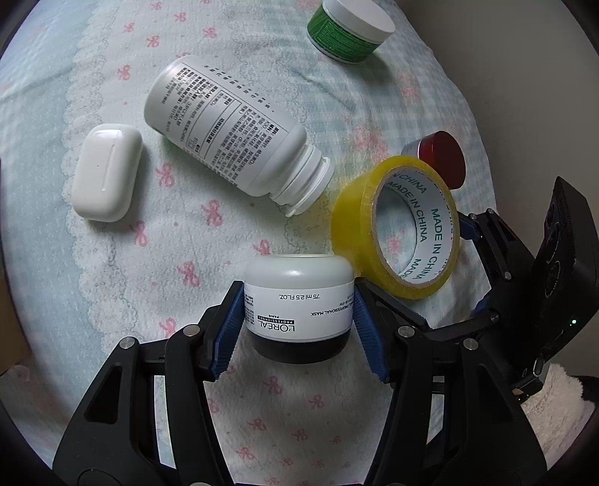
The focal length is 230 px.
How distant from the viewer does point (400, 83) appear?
0.191m

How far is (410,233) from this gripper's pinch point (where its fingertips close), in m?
0.102

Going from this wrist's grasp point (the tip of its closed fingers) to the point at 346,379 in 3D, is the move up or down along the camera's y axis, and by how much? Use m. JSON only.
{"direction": "down", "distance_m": 0.069}

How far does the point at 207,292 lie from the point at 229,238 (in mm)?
31

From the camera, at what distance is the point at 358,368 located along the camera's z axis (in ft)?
0.455

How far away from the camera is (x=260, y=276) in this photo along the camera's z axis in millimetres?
97

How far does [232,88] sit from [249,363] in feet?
0.472

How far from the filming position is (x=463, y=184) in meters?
0.217

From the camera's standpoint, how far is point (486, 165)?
0.890 feet

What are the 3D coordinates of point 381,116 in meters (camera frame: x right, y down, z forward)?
(0.070, -0.097, 0.171)

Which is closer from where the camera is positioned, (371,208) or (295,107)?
(371,208)

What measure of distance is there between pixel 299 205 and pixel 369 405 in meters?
0.166

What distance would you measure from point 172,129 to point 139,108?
4.7 cm

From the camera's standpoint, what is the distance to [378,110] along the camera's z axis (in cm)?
17.0

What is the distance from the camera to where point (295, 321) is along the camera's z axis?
0.090m

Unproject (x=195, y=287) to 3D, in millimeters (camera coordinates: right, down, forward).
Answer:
(-54, 30, 109)

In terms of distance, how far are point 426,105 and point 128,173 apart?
0.284m

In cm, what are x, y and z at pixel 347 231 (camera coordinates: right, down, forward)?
(2.7, 0.1, 12.9)

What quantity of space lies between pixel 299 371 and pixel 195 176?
0.427 feet

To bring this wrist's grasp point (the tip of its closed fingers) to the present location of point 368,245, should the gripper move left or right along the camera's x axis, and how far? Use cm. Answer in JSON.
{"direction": "right", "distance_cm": 3.7}

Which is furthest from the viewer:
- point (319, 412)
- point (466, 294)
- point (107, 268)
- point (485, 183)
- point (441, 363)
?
point (485, 183)

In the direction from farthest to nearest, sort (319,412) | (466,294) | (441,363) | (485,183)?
(485,183)
(466,294)
(319,412)
(441,363)

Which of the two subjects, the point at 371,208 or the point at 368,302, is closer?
the point at 368,302

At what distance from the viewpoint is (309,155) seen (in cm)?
10.7

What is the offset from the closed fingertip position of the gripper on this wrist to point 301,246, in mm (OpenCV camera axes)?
(2, -25, 3)

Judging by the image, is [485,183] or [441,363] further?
[485,183]

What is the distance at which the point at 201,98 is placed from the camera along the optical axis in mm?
80
